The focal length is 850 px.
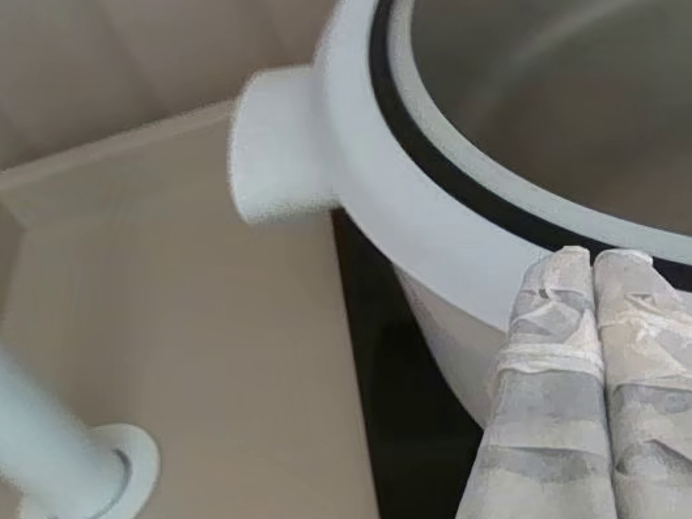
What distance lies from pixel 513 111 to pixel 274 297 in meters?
0.135

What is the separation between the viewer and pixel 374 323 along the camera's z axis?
35.8cm

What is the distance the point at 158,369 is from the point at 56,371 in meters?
0.054

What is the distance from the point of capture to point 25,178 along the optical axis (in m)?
0.502

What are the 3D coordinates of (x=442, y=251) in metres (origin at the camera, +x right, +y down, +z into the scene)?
(0.024, -0.002, 0.210)

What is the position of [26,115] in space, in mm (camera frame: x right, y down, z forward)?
(-169, -77, 517)

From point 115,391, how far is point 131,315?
4.6cm

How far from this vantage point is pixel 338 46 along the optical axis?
0.964 ft

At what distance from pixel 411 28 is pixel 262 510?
17.8 centimetres

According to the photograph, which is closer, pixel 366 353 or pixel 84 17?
pixel 366 353

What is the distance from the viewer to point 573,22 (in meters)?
0.384

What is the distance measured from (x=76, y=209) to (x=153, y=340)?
0.420 ft

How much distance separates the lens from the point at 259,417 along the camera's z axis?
1.142ft

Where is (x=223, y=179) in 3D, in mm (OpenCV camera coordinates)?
(-61, -41, 475)

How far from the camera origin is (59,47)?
49.4cm

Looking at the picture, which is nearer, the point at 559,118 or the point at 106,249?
the point at 559,118

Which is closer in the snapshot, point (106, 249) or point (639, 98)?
point (639, 98)

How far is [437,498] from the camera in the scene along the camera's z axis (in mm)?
291

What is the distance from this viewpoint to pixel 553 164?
36.5 cm

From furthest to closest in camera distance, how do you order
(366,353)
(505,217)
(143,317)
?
(143,317) → (366,353) → (505,217)

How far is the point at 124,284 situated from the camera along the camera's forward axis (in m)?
0.441

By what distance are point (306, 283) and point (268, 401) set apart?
65 mm

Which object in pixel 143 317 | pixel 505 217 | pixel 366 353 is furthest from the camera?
pixel 143 317
